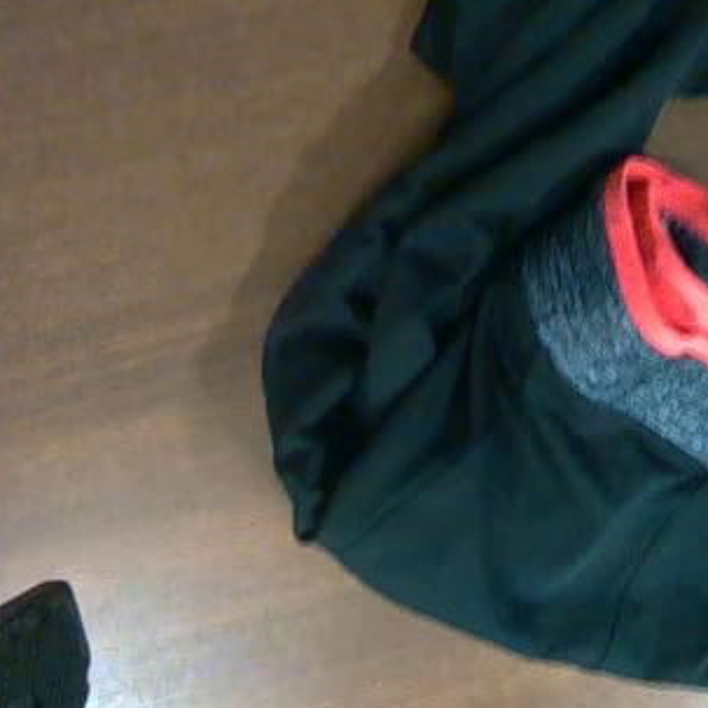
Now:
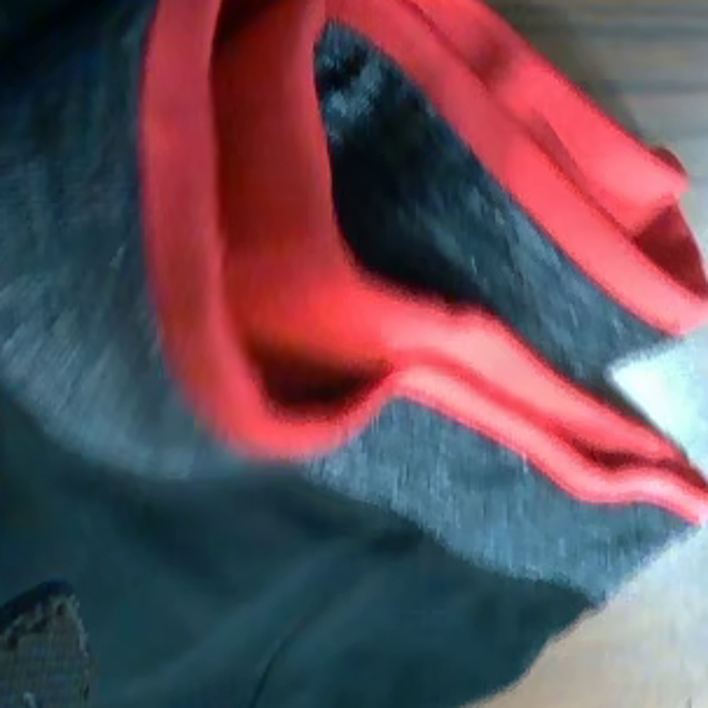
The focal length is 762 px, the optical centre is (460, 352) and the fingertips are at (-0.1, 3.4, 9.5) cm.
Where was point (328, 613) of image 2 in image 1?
[662, 551]
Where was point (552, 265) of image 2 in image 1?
out of view
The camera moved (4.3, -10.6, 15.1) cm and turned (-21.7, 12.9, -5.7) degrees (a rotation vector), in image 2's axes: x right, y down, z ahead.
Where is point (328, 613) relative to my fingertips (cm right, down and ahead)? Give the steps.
Same point in image 1: (662, 551)
Lens distortion: small
With the camera's turn undone = (662, 551) rotated by (21.7, -12.9, 5.7) degrees = (476, 265)
Shift in y = 265 - 613 = -348 px
Pixels from centre = 265 - 352 = -87 px
Depth = (focal length * move down - pixels from centre * move ahead) / shift = (762 * (-10.6) - (-87) * 15.1) / (-348) = (-8077.2 - (-1313.7)) / (-348) = -6763.5 / (-348) = 19.4 cm
Right of the camera = (x - centre x) * depth / focal length = (328 - 460) * 19.4 / 762 = -3.4 cm
Down from the camera = (y - centre y) * depth / focal length = (613 - 352) * 19.4 / 762 = 6.6 cm
Offset = (right, down, depth) - fingertips = (-3.4, 6.6, 19.4) - (-0.1, 3.4, 9.5) = (-3.3, 3.2, 9.9) cm
Between the fingers? no
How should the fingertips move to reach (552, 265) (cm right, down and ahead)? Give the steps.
Same point in image 1: out of view, so can't triangulate
Depth by eye ≈ 13.0 cm
Right of the camera = (x - centre x) * depth / focal length = (552 - 460) * 13.0 / 762 = 1.6 cm
Down from the camera = (y - centre y) * depth / focal length = (265 - 352) * 13.0 / 762 = -1.5 cm
Offset = (right, down, depth) - fingertips = (1.6, -1.5, 13.0) - (-0.1, 3.4, 9.5) = (1.7, -4.9, 3.5) cm
Between the fingers? no
